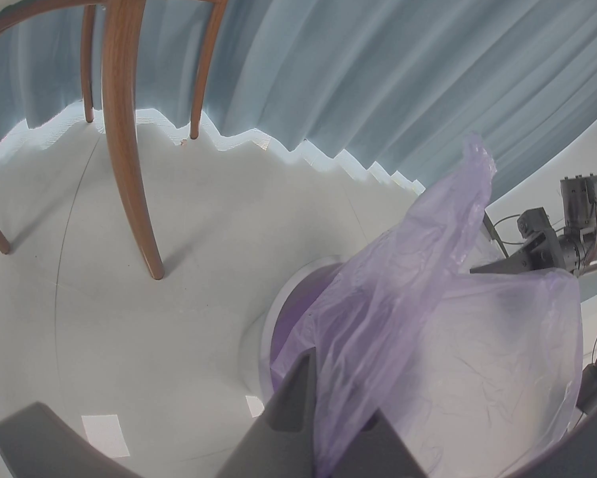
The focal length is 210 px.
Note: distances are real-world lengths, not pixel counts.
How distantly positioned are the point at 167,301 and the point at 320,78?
0.637 meters

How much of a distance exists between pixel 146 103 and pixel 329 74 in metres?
0.533

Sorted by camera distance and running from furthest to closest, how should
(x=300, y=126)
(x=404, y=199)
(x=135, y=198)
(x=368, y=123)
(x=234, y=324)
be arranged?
(x=404, y=199) → (x=368, y=123) → (x=300, y=126) → (x=234, y=324) → (x=135, y=198)

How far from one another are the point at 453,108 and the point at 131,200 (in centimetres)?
105.9

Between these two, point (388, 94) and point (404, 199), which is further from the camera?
point (404, 199)

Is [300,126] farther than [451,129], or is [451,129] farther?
[451,129]

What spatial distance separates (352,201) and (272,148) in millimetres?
345

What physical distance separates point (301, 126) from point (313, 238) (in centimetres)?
35.1

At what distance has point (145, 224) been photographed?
22.8cm

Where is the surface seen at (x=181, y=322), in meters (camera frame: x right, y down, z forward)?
(-0.212, 0.148, 0.328)

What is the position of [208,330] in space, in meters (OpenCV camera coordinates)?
(-0.167, 0.165, 0.344)

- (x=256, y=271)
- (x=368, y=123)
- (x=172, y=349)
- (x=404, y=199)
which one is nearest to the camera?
(x=172, y=349)

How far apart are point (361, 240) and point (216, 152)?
20.73 inches

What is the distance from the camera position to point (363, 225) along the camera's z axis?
69.8cm

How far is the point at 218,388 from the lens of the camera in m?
0.298

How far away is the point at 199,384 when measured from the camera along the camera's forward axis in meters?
0.288

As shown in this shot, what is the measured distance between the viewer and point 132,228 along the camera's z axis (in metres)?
0.224

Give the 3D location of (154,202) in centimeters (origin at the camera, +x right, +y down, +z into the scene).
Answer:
(-32.6, -8.3, 41.1)

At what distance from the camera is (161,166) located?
46.0cm

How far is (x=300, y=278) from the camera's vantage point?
0.685ft

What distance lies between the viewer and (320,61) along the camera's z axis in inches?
17.36

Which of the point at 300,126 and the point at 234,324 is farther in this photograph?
the point at 300,126

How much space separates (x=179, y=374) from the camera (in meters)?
0.283
